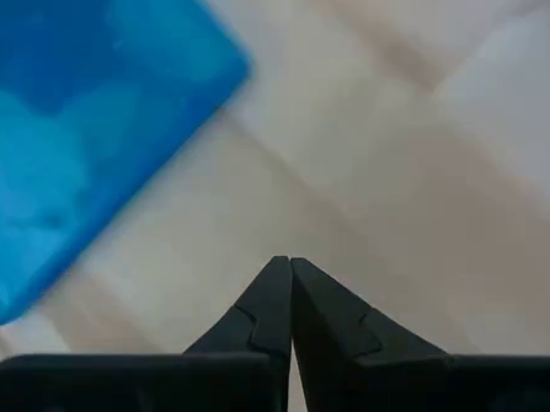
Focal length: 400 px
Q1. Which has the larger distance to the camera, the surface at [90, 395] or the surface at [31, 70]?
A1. surface at [31, 70]

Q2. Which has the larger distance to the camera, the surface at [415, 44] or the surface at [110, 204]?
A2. surface at [110, 204]

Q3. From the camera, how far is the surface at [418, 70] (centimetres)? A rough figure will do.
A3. 12

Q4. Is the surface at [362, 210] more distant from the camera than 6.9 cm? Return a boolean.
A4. True

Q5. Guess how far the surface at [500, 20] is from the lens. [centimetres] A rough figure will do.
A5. 11

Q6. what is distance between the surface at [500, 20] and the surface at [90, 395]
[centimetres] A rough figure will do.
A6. 13

